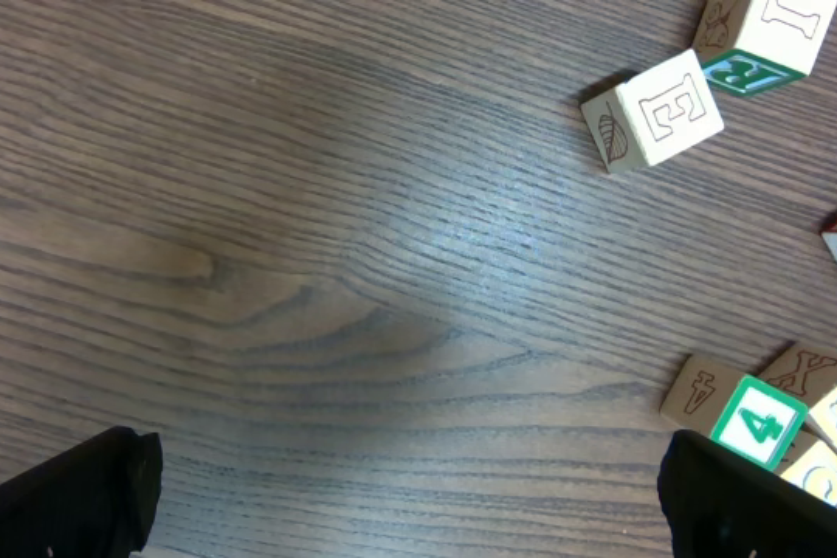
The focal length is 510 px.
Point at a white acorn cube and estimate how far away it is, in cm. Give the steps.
Position in the image: (653, 117)
Edges: (634, 78), (673, 156)
Span in the image = √((673 - 634)² + (156 - 78)²) = 87 px
Physical span ≈ 3.0 cm
Distance from the camera = focal length × physical span / span in the image = 510 × 3.0 / 87 = 17.6 cm
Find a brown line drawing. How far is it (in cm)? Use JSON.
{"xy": [704, 388], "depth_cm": 19.7}
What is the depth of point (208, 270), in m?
0.196
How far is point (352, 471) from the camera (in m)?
0.207
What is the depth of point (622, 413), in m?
0.213
